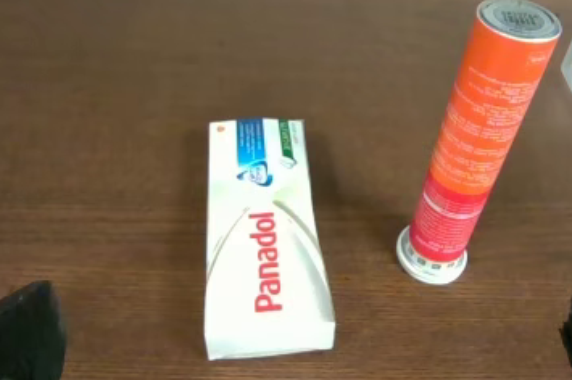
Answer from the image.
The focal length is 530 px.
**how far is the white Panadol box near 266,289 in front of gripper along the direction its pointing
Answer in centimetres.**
approximately 9 centimetres

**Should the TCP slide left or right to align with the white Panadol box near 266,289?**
left

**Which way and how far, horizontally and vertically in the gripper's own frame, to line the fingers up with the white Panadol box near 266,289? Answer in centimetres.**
2 centimetres to the left; 8 centimetres down

